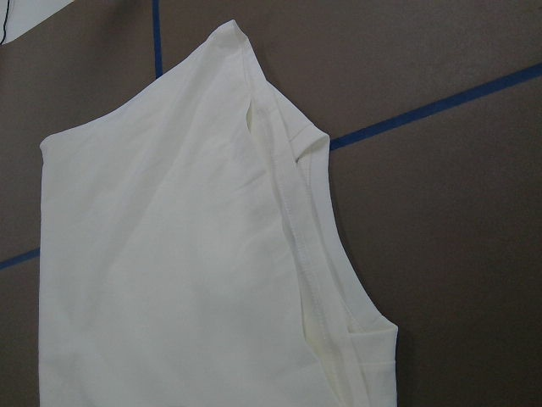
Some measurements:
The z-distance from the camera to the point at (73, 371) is 0.376 meters.
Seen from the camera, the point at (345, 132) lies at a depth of 0.340 meters.
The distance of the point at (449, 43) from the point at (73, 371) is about 0.453 meters.
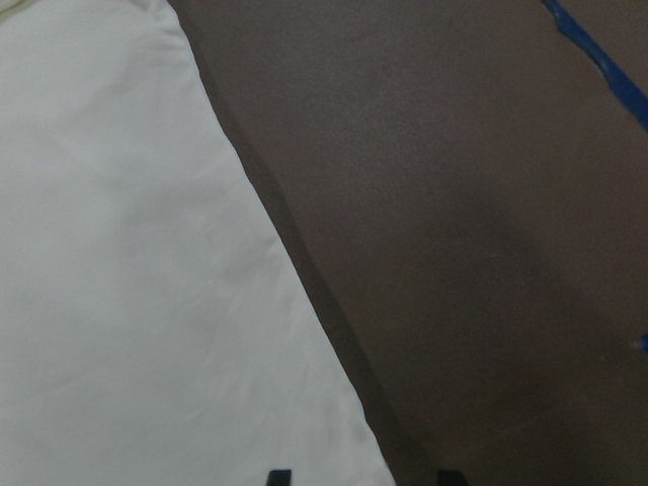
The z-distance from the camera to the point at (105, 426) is 0.199 meters.
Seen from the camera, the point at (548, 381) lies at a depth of 0.173 meters.
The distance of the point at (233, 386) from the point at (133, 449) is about 0.049 meters.
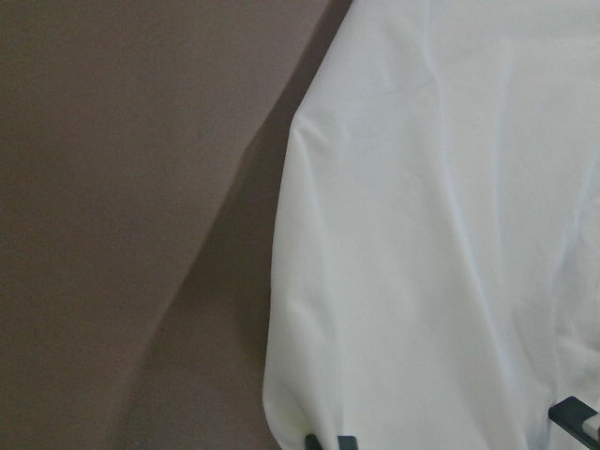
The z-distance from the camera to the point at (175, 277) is 0.179 meters.
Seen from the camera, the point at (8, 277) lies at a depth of 0.151 meters.
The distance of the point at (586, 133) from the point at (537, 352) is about 0.166 meters.
